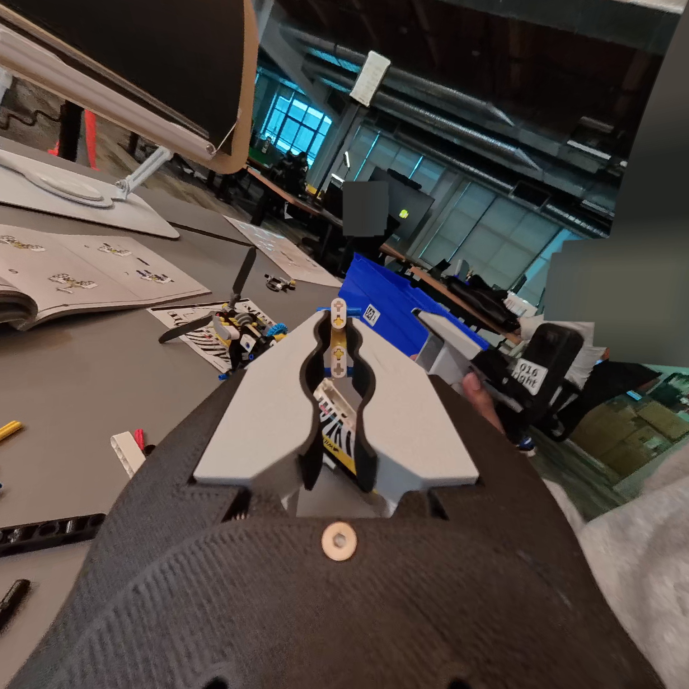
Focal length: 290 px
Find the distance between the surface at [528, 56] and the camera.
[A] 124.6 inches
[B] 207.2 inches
A
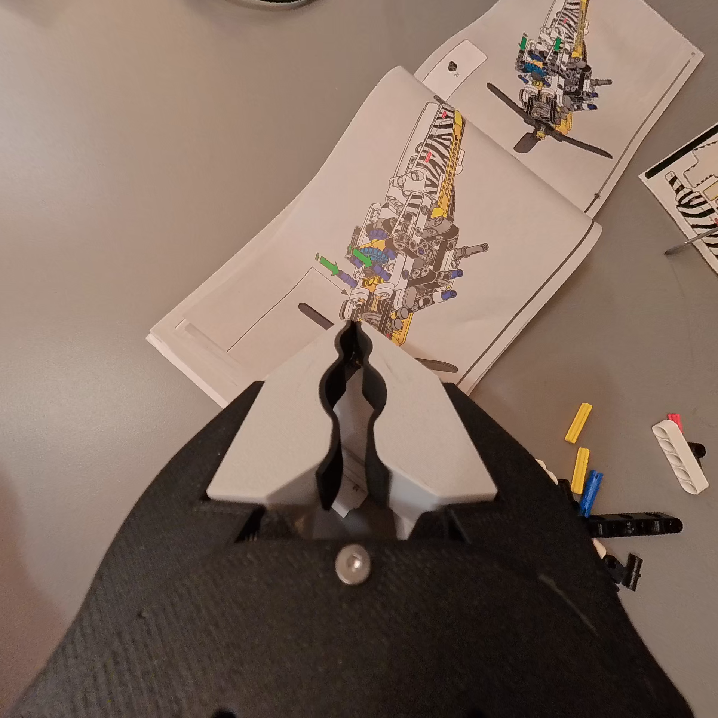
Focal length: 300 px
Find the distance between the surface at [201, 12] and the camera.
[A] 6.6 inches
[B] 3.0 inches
A
